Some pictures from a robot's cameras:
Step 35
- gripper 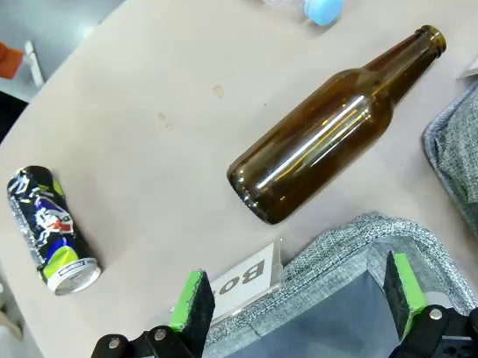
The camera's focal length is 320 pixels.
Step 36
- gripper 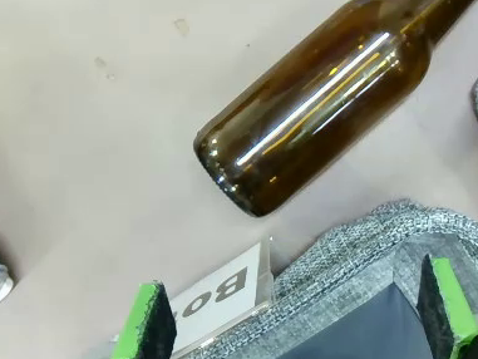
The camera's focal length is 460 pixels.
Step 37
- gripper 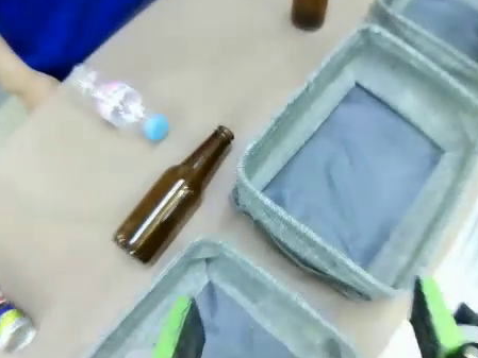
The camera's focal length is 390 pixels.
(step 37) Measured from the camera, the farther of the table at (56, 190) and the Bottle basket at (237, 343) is the table.
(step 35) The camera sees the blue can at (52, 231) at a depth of twenty-six centimetres.
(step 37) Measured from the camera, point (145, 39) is fifty-seven centimetres away.
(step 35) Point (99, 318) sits twenty-eight centimetres from the camera.
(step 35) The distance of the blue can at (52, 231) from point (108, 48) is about twenty-one centimetres.
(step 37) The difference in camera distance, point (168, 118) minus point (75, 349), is eleven centimetres.
